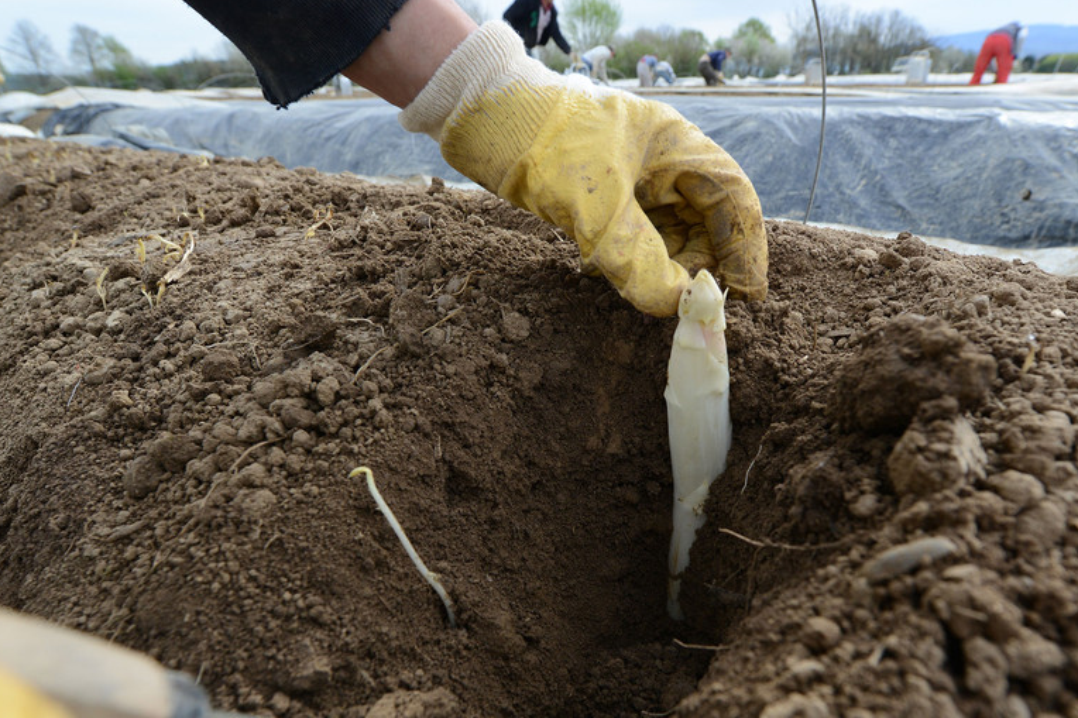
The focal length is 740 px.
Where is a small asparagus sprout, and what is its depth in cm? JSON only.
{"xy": [405, 542], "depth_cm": 35.3}
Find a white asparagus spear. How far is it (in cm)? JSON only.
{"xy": [694, 418], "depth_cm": 37.4}
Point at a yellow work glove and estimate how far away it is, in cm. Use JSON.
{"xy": [597, 169], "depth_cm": 41.1}
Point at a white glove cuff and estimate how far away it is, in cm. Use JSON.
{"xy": [474, 78], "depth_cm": 43.1}
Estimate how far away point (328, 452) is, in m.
0.384
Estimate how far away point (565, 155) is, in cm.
41.7
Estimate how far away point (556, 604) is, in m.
0.394
